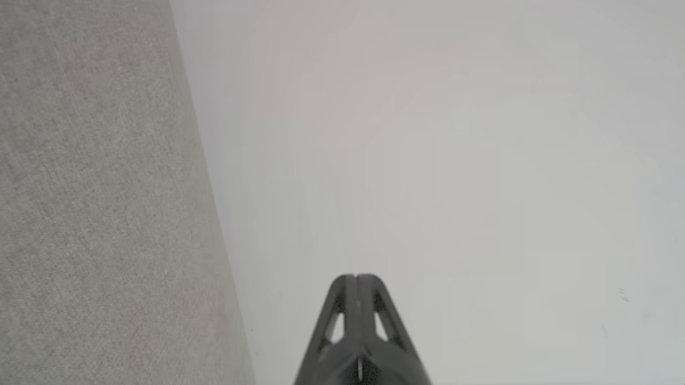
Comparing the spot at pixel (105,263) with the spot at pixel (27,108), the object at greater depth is the spot at pixel (105,263).
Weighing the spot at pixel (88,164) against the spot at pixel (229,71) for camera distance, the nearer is the spot at pixel (88,164).
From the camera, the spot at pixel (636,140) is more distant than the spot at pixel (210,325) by 0.14 m.
